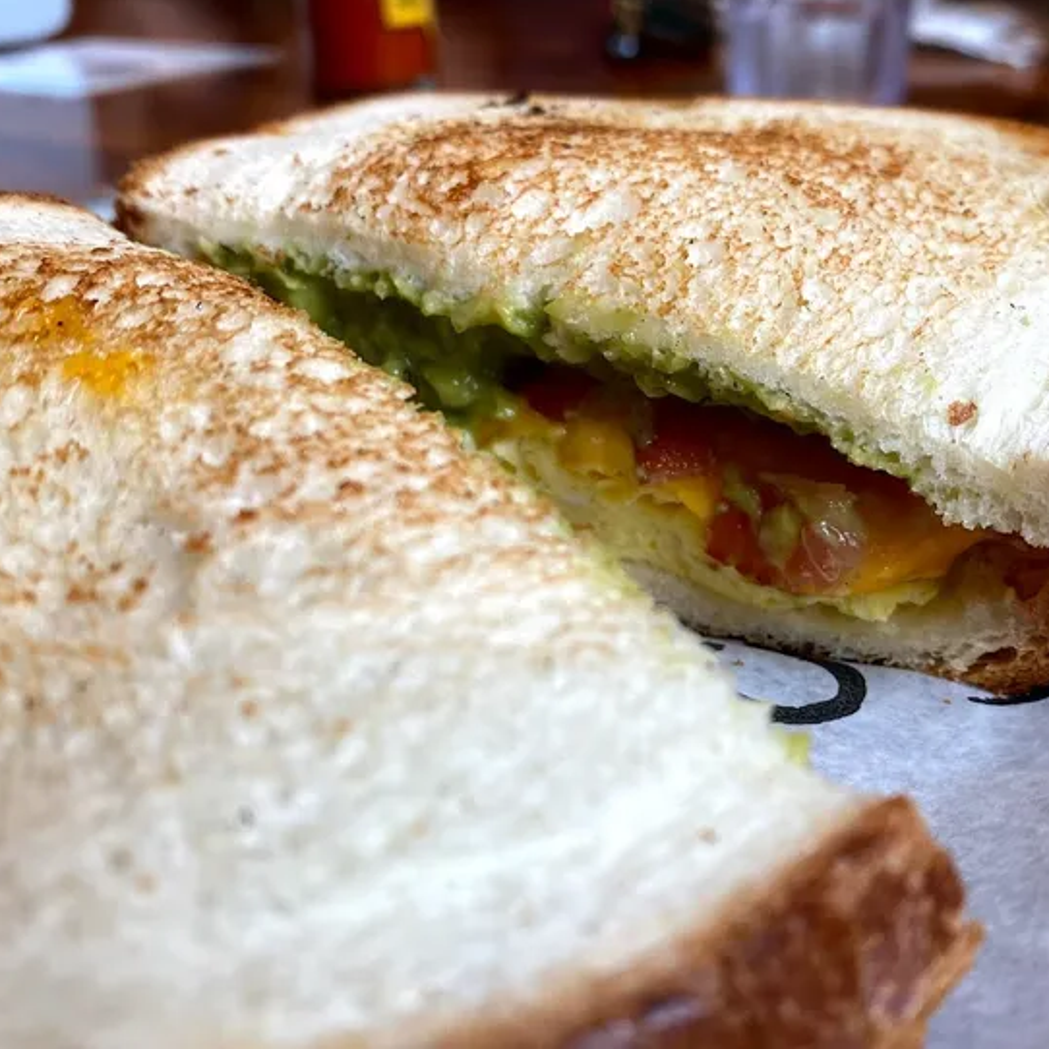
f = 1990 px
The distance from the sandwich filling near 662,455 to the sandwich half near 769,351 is 0.8 in.
